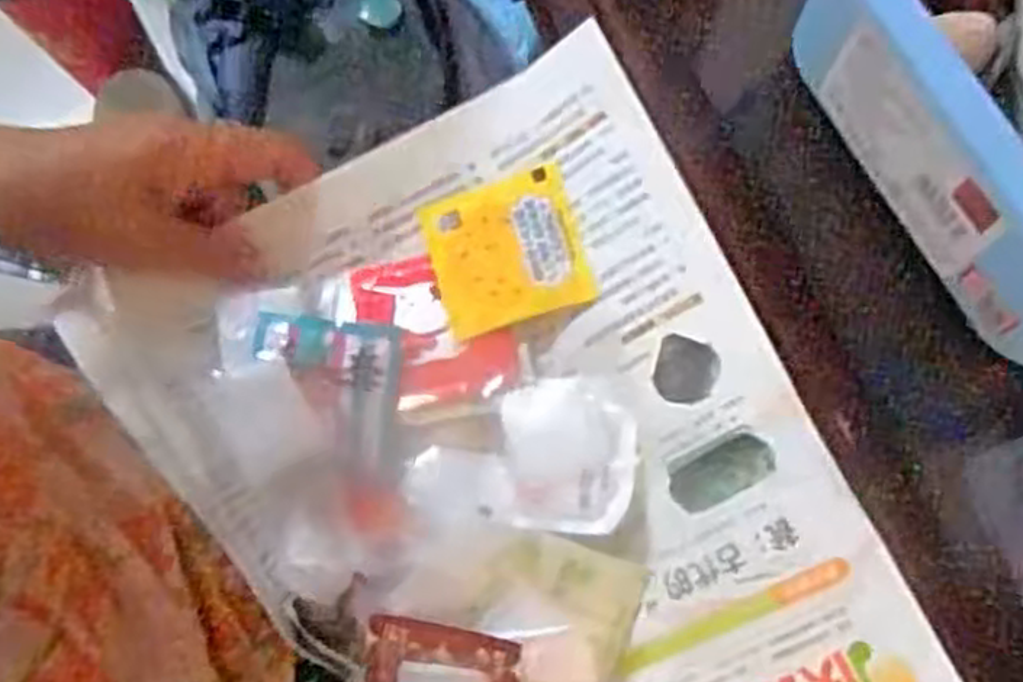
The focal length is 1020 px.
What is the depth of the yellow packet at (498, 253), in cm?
43.7
